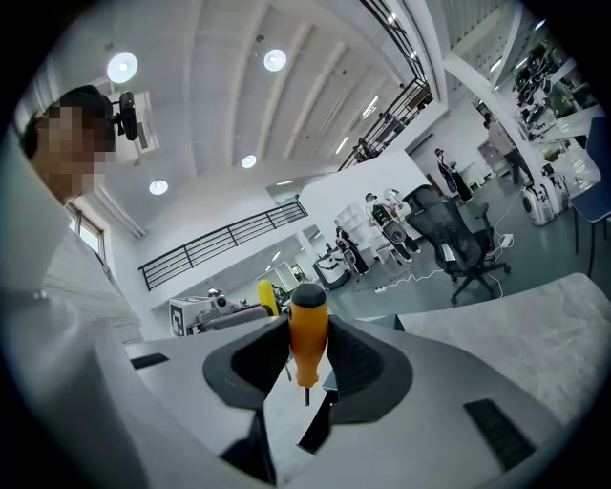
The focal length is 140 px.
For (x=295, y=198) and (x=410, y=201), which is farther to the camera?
(x=295, y=198)

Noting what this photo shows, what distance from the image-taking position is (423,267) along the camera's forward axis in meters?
2.11

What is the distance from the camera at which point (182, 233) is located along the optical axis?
3703 mm

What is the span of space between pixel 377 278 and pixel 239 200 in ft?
16.93

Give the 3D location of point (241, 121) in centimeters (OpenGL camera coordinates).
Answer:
(-233.1, 429.7, -381.8)

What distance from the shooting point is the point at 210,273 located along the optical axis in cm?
363.1

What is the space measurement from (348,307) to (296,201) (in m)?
4.65

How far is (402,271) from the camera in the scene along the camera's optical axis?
2.54 metres

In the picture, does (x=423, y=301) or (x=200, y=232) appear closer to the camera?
(x=423, y=301)

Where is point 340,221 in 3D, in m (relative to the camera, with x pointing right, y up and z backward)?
(1.037, 0.786, -4.547)

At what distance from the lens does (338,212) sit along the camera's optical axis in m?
4.58

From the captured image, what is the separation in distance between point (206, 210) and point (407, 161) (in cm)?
601.9

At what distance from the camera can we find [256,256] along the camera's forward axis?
15.165 feet

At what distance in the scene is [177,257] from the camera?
3.42 meters

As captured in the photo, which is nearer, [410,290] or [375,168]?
[410,290]

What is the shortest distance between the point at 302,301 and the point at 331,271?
4.27 meters

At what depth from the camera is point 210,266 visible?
369.0cm

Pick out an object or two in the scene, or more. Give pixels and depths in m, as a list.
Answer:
- stubby orange-handled screwdriver (307,330): 0.086 m
